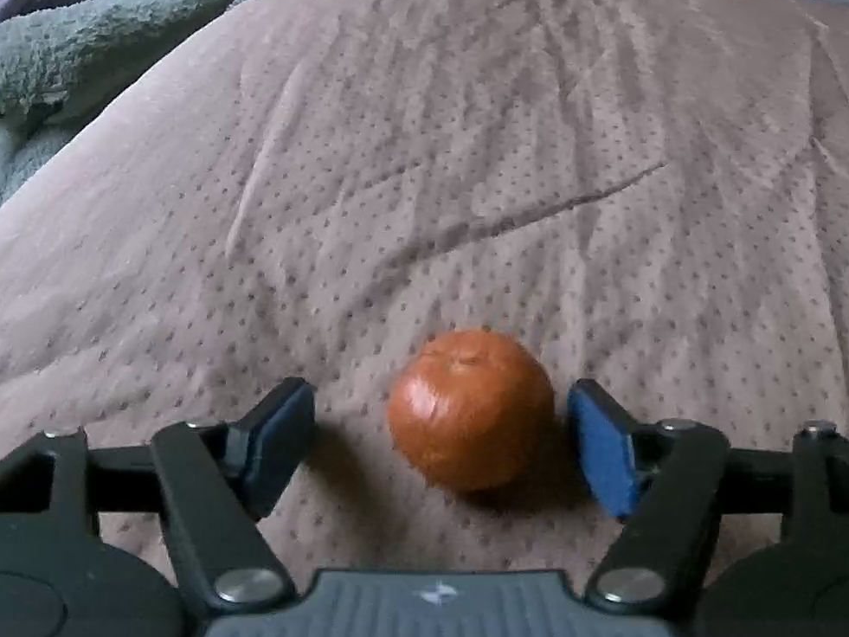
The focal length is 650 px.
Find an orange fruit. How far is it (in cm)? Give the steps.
Position in the image: (468, 415)
Endpoints: (414, 467), (529, 353)
Span in the image = √((529 - 414)² + (467 - 353)²) = 162 px
Physical span ≈ 3.7 cm
Distance from the camera = focal length · physical span / span in the image = 650 · 3.7 / 162 = 14.8 cm
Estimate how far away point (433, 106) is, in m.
0.266
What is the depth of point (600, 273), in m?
0.200
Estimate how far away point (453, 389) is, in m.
0.143
